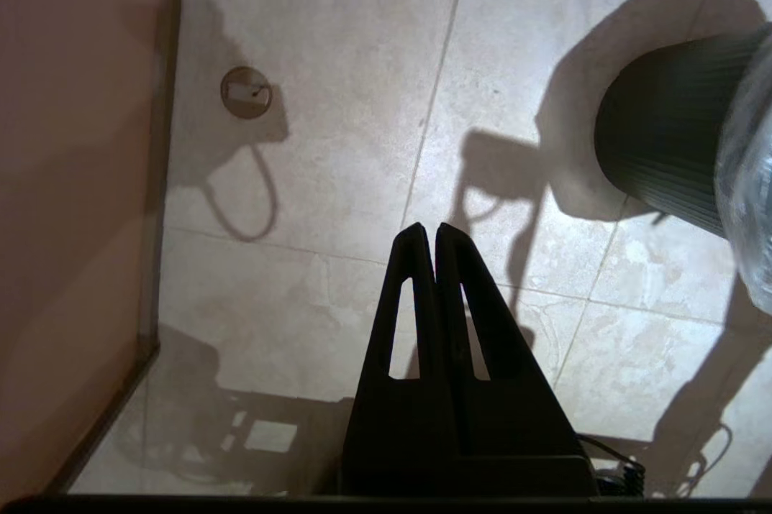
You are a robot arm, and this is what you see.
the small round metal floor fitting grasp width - 59mm
